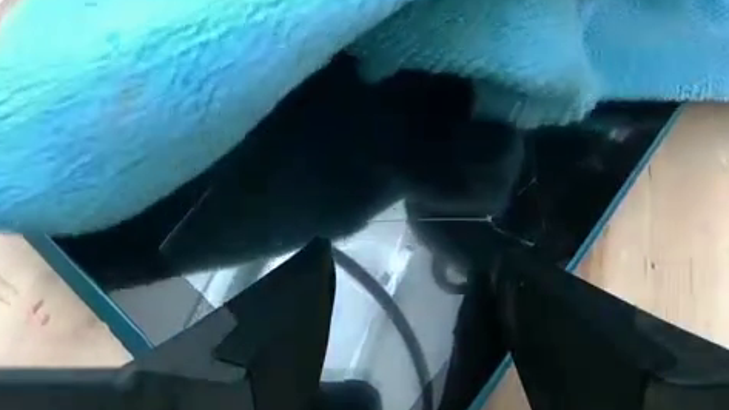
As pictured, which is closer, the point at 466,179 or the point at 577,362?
the point at 577,362

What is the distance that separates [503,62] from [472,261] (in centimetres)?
4.9

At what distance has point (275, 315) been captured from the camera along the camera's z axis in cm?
7.3

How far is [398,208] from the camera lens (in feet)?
0.422

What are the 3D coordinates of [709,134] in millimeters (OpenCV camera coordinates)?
(101, -20, 142)

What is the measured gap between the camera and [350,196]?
12.9 cm

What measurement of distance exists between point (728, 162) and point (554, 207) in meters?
0.055

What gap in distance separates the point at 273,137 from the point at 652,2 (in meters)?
0.117

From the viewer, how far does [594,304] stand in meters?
0.076

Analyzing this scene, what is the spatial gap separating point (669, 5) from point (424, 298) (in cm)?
11.4

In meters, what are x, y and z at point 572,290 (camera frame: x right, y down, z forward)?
(0.034, 0.014, 0.081)

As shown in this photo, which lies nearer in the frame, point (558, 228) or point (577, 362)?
point (577, 362)

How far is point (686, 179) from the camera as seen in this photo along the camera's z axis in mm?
136

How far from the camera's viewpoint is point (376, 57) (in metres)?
0.113

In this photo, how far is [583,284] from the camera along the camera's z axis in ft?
0.279

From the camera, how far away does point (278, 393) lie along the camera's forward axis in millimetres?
70

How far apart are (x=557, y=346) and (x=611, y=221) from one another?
0.065m

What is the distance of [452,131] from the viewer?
136 mm

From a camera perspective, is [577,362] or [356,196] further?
[356,196]

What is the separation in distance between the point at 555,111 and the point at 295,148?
6.7cm

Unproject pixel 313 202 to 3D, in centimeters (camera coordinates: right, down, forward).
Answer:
(-1.3, -0.1, 12.8)
